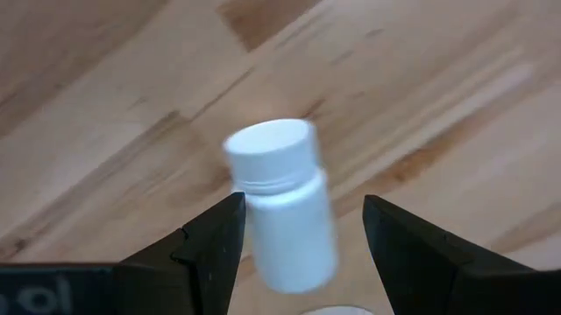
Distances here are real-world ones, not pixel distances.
(1) What is the distance between the spot at pixel (x=423, y=20) and the spot at pixel (x=219, y=214), measured point to point?
Solution: Best guess: 5.4 inches.
(2) What is the distance between the spot at pixel (x=67, y=117) and the spot at pixel (x=392, y=114), measured point to point?
Solution: Best guess: 6.3 inches.
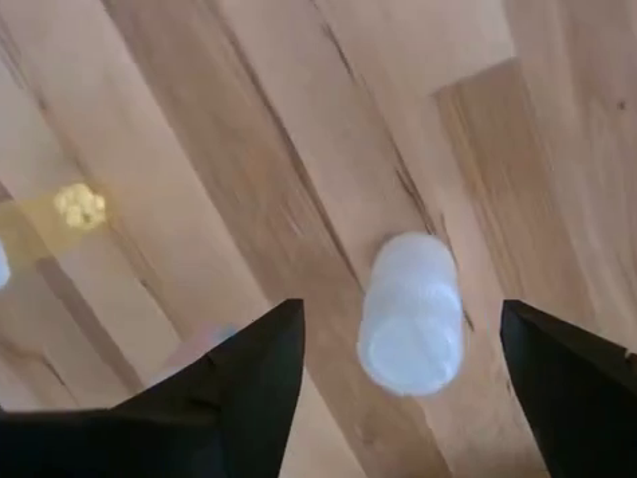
(3) What is the distance between the spot at pixel (x=258, y=368) and the spot at pixel (x=124, y=308), measured point to point?
Solution: Best guess: 6.8 inches.
(4) What is the distance between the spot at pixel (x=425, y=351) and the spot at pixel (x=0, y=89), measured point to point?
Solution: Best guess: 8.0 inches.
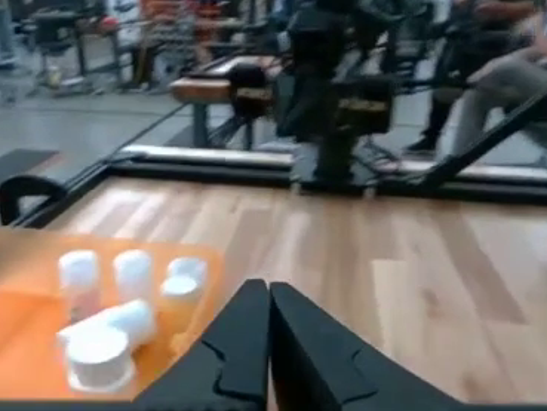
(5) What is the distance between the spot at pixel (x=227, y=344) and the spot at pixel (x=209, y=27), measured point to point?
Solution: Best guess: 190.6 inches.
(6) What is the distance between the spot at pixel (x=526, y=263) and the spot at pixel (x=138, y=184), measured point to point?
Solution: Best guess: 21.5 inches.
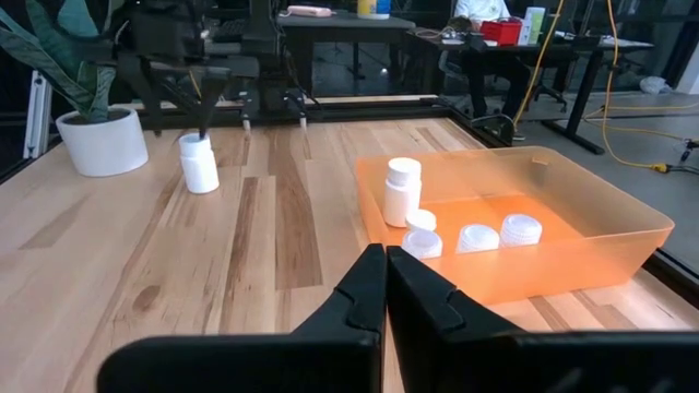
(7) What is the distance between the spot at pixel (x=593, y=98) and the spot at pixel (x=572, y=190), measured point to point?
Solution: Best guess: 167.7 inches.
(8) What is the distance between the spot at pixel (x=74, y=239) and the spot at pixel (x=185, y=173), measured point to point?
Solution: Best guess: 5.4 inches.
